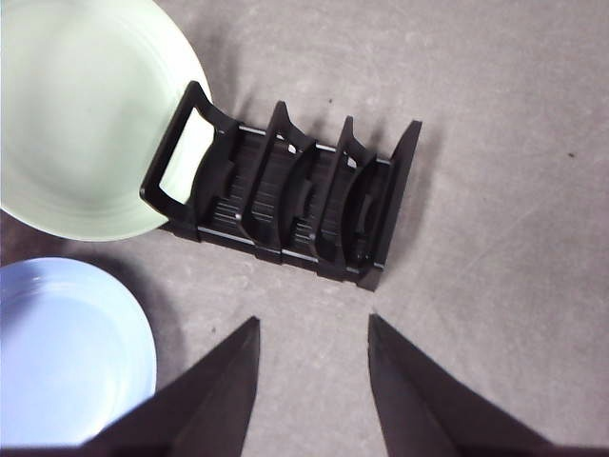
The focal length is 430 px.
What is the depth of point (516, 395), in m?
0.326
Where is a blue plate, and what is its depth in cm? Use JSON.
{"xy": [79, 359], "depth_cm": 34.9}
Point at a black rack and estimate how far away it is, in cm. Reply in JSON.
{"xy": [278, 195], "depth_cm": 35.2}
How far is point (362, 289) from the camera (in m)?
0.358
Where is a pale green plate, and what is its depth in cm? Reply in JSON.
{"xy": [98, 71], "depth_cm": 34.4}
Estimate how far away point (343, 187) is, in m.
0.367
